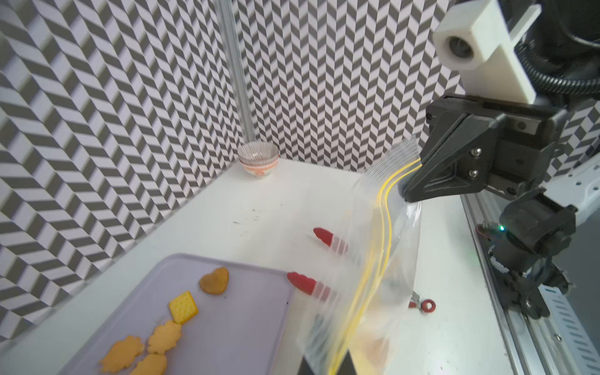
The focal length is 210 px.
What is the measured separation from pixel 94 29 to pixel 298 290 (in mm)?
540

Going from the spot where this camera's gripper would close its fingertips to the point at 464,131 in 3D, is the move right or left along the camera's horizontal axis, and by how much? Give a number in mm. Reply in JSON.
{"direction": "right", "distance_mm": 117}

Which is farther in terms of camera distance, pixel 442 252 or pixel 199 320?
pixel 442 252

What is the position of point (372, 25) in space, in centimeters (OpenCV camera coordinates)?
(14.5, -38.7, 50.8)

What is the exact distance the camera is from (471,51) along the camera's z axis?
0.135m

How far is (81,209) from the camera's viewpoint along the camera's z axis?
378 millimetres

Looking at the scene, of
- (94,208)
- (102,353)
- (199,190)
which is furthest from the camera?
(199,190)

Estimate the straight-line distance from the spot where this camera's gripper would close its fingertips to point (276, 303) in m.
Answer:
0.286

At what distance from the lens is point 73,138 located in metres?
0.352

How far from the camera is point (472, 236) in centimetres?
46.5

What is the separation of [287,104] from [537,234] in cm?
66.4

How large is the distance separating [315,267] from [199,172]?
0.439 metres

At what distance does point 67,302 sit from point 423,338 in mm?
578

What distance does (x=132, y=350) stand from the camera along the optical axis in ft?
0.949

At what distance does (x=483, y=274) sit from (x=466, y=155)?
0.343 meters

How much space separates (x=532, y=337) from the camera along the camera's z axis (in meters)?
0.320

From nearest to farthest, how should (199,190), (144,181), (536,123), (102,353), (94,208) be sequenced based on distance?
(536,123), (102,353), (94,208), (144,181), (199,190)

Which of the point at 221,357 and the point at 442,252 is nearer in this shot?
the point at 221,357

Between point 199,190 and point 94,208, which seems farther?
point 199,190

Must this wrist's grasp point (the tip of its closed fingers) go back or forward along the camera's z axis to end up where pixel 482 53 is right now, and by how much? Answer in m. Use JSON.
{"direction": "forward", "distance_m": 0.033}

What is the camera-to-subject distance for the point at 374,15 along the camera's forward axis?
1.624 feet

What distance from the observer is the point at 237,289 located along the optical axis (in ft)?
1.202

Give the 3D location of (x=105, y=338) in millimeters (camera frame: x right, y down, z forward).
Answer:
(-306, 195, 307)

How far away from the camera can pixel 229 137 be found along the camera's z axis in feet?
2.326

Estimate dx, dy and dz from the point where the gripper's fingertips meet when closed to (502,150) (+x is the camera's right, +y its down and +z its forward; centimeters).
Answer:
(15.0, -8.5, 7.1)

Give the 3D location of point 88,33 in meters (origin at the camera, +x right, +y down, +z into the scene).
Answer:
(-0.371, -0.253, 0.348)

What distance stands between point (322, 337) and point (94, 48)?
0.548 m
